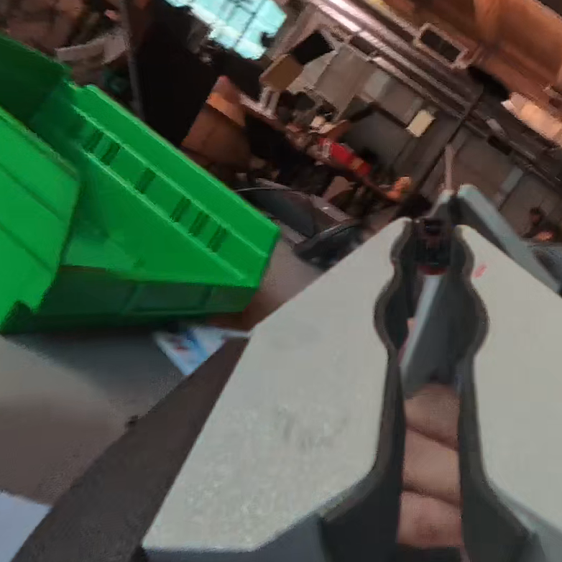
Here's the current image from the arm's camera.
Operator: Which one is less deep in the scene, pixel 134,18 or pixel 11,57?
Robot: Pixel 11,57
Operator: Pixel 428,510 or pixel 193,518: which one is farther away from the camera?
Robot: Pixel 428,510
